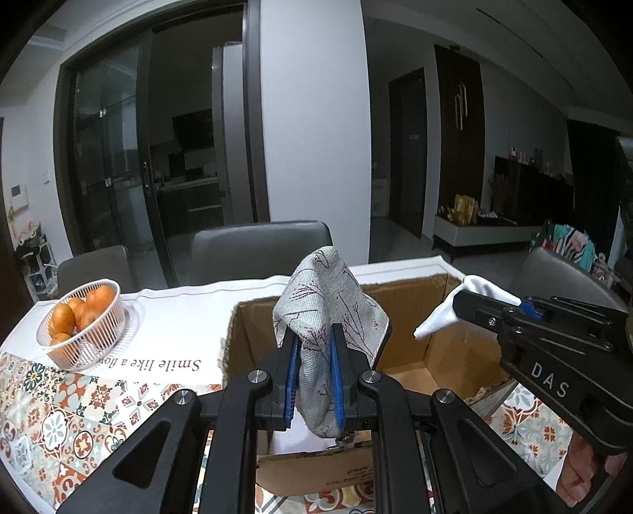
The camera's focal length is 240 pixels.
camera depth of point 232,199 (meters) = 1.41
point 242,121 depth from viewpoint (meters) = 1.13
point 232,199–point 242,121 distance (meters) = 0.49
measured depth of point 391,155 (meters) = 3.06
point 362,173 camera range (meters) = 1.27
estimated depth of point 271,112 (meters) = 1.05
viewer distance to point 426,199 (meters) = 2.45
